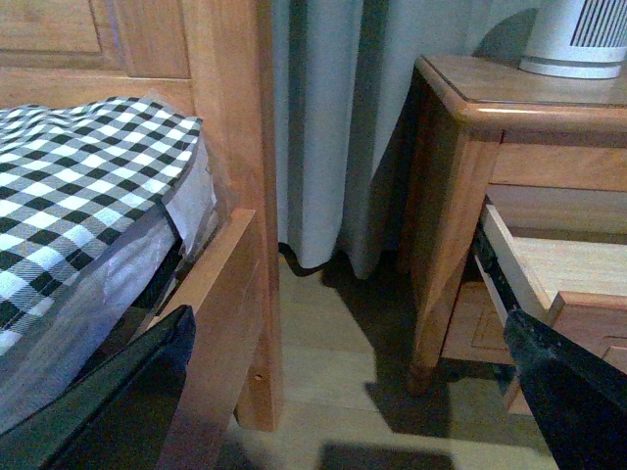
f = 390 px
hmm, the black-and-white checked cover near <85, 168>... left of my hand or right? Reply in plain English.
The side of the gripper that the black-and-white checked cover near <85, 168> is on is the left.
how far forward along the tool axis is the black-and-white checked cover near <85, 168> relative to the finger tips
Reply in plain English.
Measured along the approach axis, the fingertips are short of the black-and-white checked cover near <85, 168> by 164 mm.
